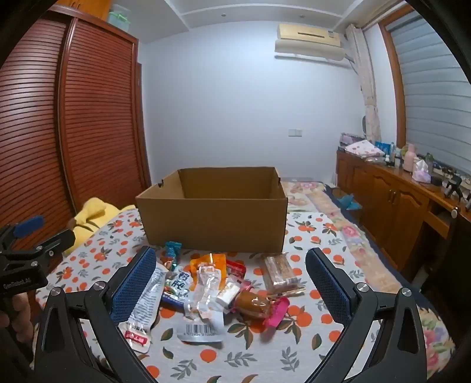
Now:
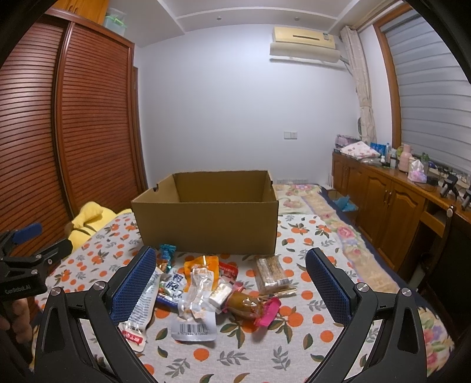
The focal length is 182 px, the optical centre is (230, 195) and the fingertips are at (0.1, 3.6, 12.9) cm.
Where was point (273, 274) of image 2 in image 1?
[281, 273]
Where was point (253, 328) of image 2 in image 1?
[261, 328]
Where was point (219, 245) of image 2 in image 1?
[226, 243]
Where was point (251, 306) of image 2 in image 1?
[260, 306]
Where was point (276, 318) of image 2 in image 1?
[284, 318]
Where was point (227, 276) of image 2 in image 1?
[235, 275]
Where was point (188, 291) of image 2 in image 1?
[194, 290]
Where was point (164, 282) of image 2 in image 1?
[169, 280]
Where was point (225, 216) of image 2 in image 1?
[233, 213]
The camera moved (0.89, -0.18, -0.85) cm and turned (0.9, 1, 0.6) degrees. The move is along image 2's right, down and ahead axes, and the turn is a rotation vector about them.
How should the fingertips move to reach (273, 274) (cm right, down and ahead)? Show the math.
Same point in image 1: (281, 273)
Lens distortion: small
Corrected for the turn = (281, 273) rotated by (-0.9, -1, -0.6) degrees = (279, 275)
Shift in x = 279 - 273 = 6 px, too small to triangulate
Depth by eye ~ 27.8 cm
Right of the camera ~ 7.1 cm
Down from the camera ~ 13.4 cm
Offset = (right, down, depth) - fingertips = (7.1, 13.4, 27.8) - (0.1, 3.6, 12.9) = (7.0, 9.8, 14.9) cm
Between the fingers? no
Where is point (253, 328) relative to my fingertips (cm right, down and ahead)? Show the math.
Same point in image 1: (261, 328)
Lens distortion: too large to triangulate
Depth by eye ~ 20.4 cm
Right of the camera ~ 3.2 cm
Down from the camera ~ 18.7 cm
Offset = (right, down, depth) - fingertips = (3.2, 18.7, 20.4) - (0.1, 3.6, 12.9) = (3.1, 15.1, 7.5) cm
Between the fingers? no
